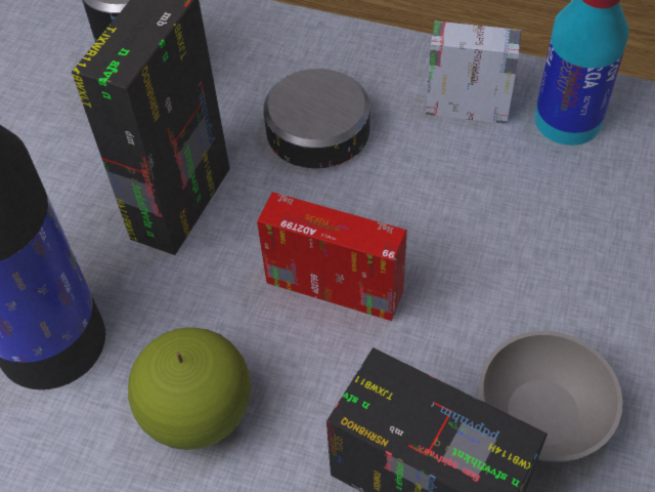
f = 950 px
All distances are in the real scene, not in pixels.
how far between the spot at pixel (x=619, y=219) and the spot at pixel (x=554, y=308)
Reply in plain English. Measured in 3D, the distance from the spot at pixel (x=619, y=219) to the spot at pixel (x=554, y=308) is 3.9 inches.
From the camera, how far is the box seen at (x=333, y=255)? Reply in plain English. Relative to the camera, the box seen at (x=333, y=255) sits at a depth of 25.1 inches.
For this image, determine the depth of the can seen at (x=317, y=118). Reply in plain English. The z-distance from the camera to the can seen at (x=317, y=118) is 29.4 inches.
